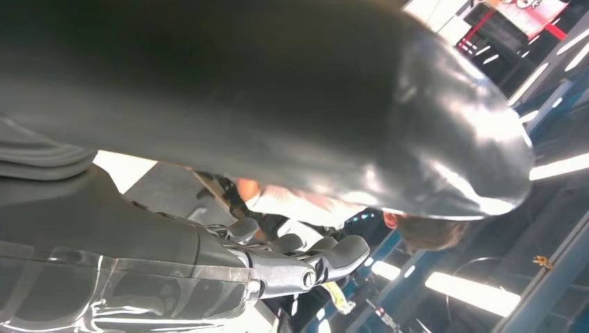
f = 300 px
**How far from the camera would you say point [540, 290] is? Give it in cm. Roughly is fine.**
Looks like 199 cm.

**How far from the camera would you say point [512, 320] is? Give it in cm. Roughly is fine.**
Looks like 200 cm.

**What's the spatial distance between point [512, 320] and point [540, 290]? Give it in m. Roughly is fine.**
approx 0.27 m

